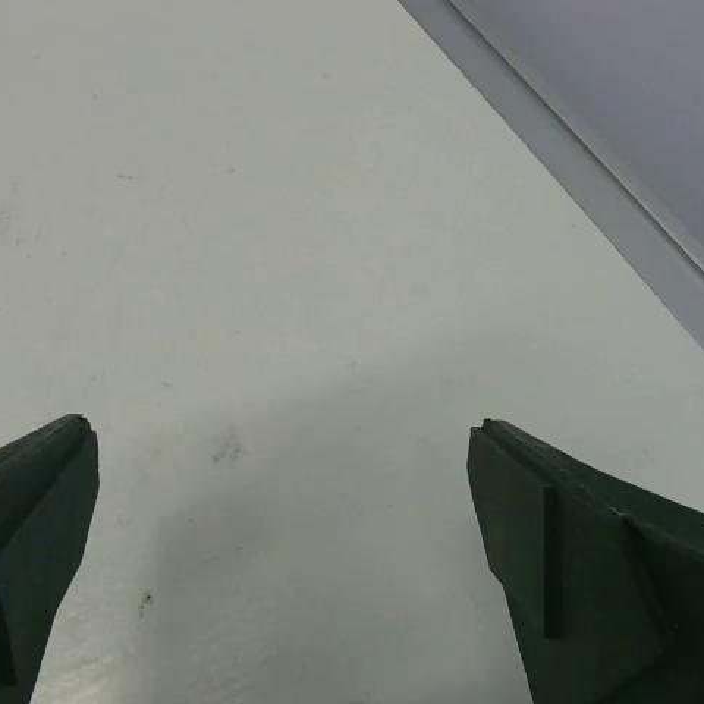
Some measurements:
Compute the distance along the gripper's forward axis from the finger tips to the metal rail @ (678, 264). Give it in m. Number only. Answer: 0.136
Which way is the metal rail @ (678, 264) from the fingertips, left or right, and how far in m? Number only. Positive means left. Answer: -0.180
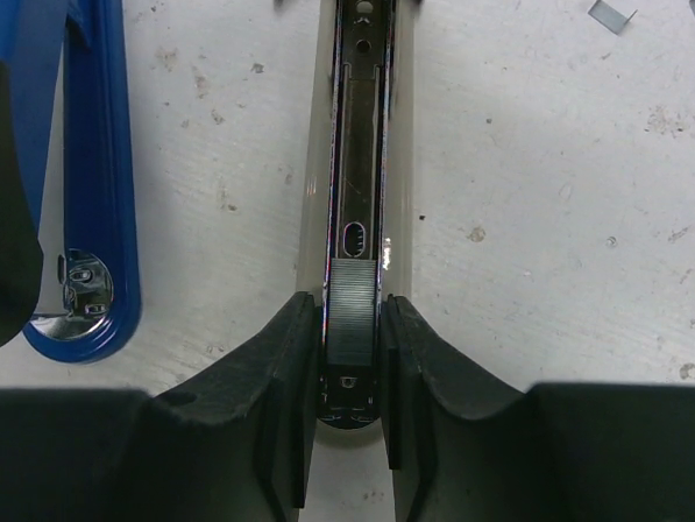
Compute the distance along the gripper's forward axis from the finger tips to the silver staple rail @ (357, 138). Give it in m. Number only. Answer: 0.030
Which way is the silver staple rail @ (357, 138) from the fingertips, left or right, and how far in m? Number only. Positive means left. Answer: -0.003
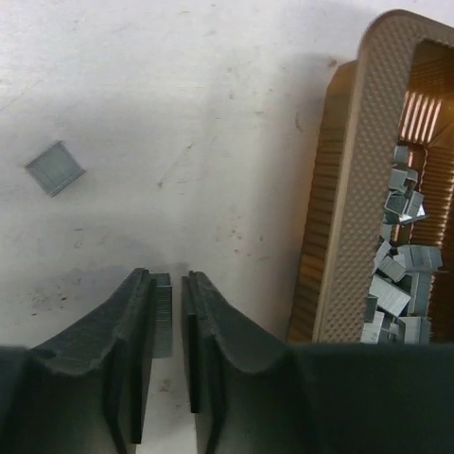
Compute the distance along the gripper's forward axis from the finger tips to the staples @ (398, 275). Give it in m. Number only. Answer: 0.022
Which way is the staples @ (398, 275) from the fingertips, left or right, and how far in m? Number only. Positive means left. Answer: -0.107
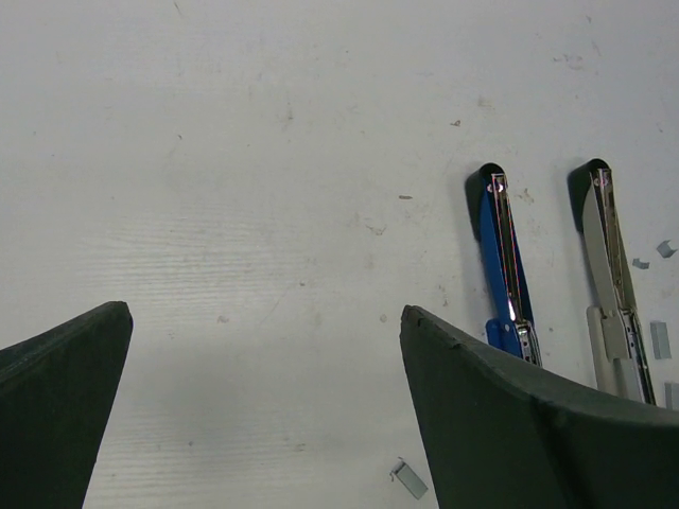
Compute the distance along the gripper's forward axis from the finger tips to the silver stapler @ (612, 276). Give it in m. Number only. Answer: 0.173
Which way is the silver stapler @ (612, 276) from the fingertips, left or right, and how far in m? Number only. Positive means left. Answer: -0.307
